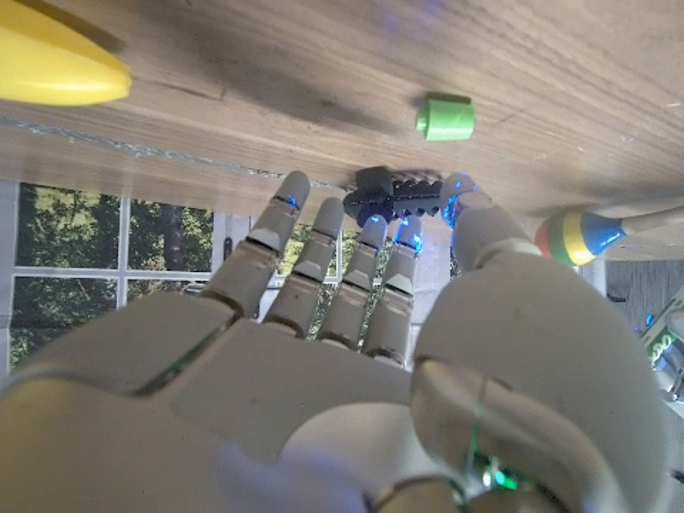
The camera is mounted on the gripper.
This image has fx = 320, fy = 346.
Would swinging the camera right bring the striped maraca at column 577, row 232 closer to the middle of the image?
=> yes
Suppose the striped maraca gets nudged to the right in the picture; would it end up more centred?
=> no
